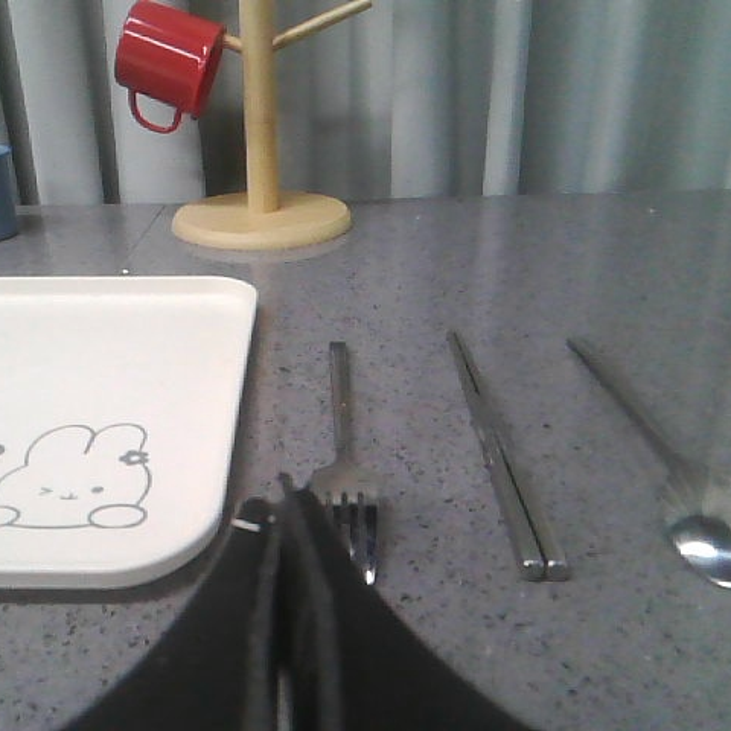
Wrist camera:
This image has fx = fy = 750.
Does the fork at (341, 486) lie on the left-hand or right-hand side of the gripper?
Right.
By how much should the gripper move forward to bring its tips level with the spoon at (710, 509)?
~12.7 centimetres.
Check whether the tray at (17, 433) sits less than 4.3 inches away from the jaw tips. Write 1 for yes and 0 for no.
0
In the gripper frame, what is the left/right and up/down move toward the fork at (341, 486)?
Right 2.3 centimetres; down 7.0 centimetres.
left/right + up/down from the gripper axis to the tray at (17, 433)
Left 11.1 centimetres; down 7.6 centimetres.
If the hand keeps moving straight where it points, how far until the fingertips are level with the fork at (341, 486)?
~13.7 centimetres.
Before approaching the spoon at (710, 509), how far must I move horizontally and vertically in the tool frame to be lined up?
Right 14.8 centimetres; down 7.2 centimetres.
